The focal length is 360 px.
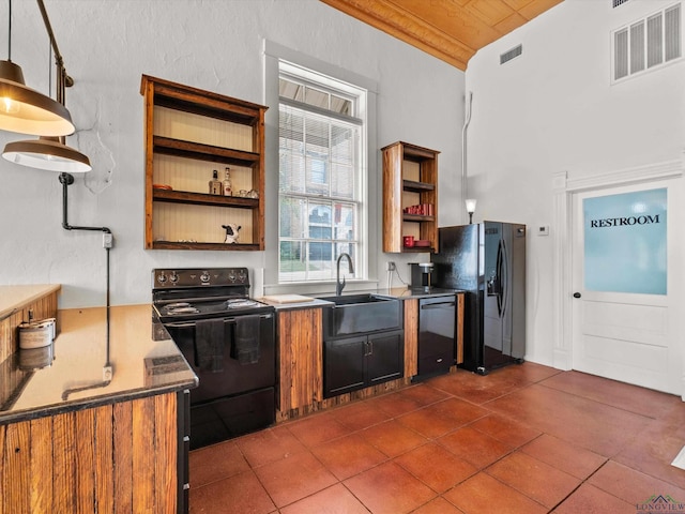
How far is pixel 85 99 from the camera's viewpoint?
2.61 meters

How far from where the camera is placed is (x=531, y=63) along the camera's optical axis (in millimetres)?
4270

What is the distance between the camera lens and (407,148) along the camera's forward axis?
4004mm

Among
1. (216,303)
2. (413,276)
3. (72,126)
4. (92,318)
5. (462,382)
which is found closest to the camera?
(72,126)

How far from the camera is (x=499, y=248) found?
155 inches

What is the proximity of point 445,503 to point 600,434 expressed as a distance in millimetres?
1455

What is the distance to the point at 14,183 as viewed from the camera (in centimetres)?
239

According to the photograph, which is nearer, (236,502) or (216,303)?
(236,502)

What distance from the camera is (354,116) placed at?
4066mm

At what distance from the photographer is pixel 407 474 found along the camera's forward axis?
2.07 metres

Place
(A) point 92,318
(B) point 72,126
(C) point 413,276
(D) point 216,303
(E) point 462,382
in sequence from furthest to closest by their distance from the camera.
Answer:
(C) point 413,276, (E) point 462,382, (D) point 216,303, (A) point 92,318, (B) point 72,126

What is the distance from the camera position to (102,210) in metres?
2.65

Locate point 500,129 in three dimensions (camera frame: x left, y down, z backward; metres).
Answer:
(-2.03, -1.64, -4.59)

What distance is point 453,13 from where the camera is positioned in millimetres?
4160

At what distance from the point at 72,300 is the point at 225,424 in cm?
140

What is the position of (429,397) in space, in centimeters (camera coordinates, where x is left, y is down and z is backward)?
(-78, 126, -320)

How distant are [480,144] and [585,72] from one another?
1.33 m

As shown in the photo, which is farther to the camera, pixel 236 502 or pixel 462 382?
pixel 462 382

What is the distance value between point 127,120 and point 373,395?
10.0 feet

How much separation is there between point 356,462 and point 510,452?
0.99 metres

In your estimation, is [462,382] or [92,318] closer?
[92,318]

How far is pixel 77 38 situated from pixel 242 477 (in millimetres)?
3198

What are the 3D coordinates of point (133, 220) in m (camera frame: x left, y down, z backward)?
(1.62, -0.29, -2.76)
